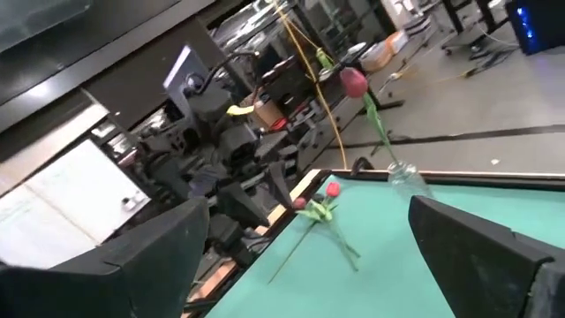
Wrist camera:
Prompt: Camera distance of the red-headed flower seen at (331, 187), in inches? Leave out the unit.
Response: 33.1

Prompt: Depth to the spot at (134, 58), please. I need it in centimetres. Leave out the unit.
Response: 341.0

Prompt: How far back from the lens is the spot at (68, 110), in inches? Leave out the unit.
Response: 120.9

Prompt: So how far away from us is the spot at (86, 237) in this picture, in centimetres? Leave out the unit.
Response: 282.6

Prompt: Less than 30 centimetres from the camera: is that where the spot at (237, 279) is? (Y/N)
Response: N.

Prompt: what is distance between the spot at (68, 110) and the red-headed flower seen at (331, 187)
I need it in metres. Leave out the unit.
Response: 3.411

